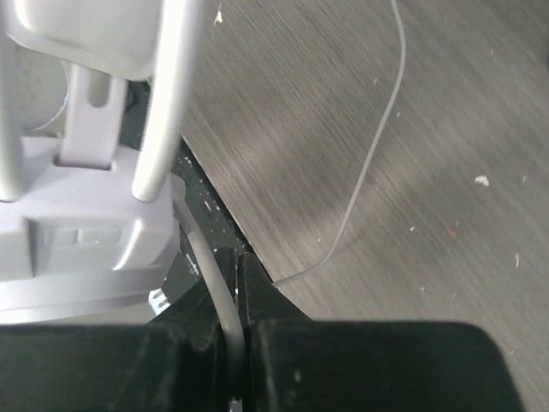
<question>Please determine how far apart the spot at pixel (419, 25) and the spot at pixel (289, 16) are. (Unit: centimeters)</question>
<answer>approx 11 centimeters</answer>
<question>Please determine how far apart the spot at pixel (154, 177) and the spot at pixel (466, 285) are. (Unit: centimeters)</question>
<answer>approx 30 centimeters</answer>
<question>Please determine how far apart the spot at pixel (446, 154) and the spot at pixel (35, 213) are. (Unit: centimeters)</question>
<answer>approx 31 centimeters</answer>
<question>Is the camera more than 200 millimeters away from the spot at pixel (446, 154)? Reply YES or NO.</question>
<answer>YES</answer>
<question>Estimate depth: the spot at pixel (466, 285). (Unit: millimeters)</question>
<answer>That's 314 millimeters.</answer>
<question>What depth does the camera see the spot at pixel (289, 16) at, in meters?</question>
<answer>0.36 meters, roughly.</answer>
